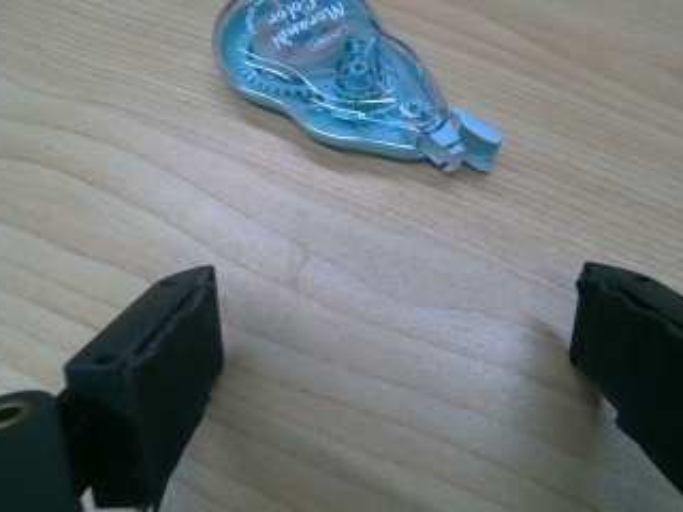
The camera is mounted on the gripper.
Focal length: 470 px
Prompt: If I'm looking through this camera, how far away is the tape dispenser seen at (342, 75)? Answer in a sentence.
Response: The camera is 5.2 inches from the tape dispenser seen at (342, 75).

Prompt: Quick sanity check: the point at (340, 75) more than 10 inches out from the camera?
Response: no

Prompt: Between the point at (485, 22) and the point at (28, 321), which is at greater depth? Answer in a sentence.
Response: The point at (485, 22) is further.

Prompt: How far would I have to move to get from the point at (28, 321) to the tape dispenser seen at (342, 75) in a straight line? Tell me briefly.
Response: Looks like 4.0 inches.

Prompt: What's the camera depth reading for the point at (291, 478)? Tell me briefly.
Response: Somewhere near 3.6 inches.

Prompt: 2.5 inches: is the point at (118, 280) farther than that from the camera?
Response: yes

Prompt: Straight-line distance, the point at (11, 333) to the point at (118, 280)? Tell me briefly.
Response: About 1.0 inches, straight-line.

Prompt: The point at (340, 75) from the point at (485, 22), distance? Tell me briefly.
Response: Best guess: 2.6 inches.

